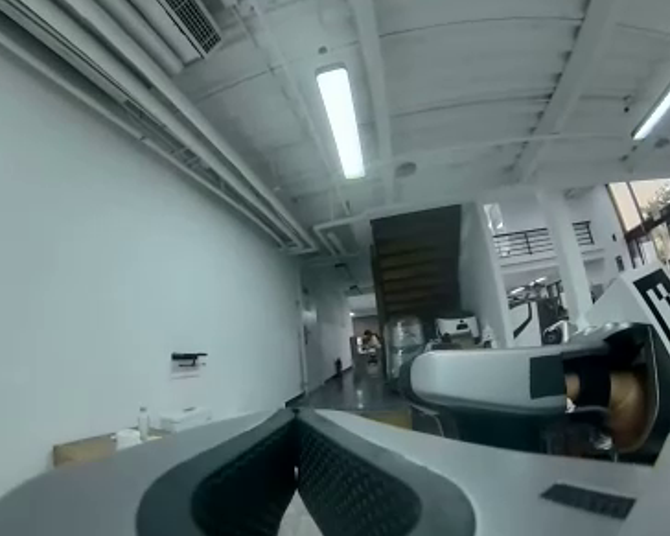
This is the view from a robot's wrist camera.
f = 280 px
**Tell me the distance from the viewpoint to the surface at column 197, row 291.**
6.6 ft

**How far does the camera sit from the surface at column 332, row 104?**
5.3 ft

**How far is the surface at column 258, row 363 from where the picture was taken?**
9.1 ft

**If I'm looking through this camera, how far away is the surface at column 273, row 172?**
9.0 ft

**Of the two, the surface at column 372, row 194 and the surface at column 289, row 46, which one is farther back?**
The surface at column 372, row 194

**The surface at column 161, row 234 is how far from the camera?**
5.6 ft

